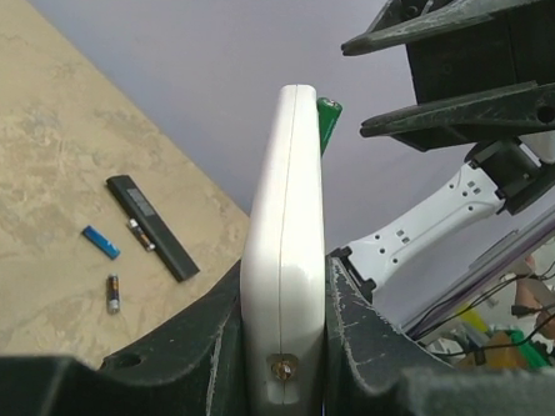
(1) I need to know which is nearer the camera, the white remote control at [288, 244] or the slim black remote at [151, 227].
[A] the slim black remote
[B] the white remote control
Solution: B
(2) Pick the farther one: the point at [331, 345] or the point at [441, 322].
[A] the point at [441, 322]
[B] the point at [331, 345]
Solution: A
(3) what depth is the point at [374, 200] at
[A] 542.8 cm
[B] 83.6 cm
[C] 156.0 cm
[D] 291.0 cm
Solution: B
(4) Give me the difference in range between the point at [526, 204] and the point at [485, 4], the first being farther.
[A] 36.8 cm
[B] 139.8 cm
[C] 71.8 cm
Solution: A
(5) Kindly provide the distance between the point at [374, 200] and the white remote control at [288, 244].
[A] 251.1 cm
[B] 138.1 cm
[C] 75.9 cm
Solution: C
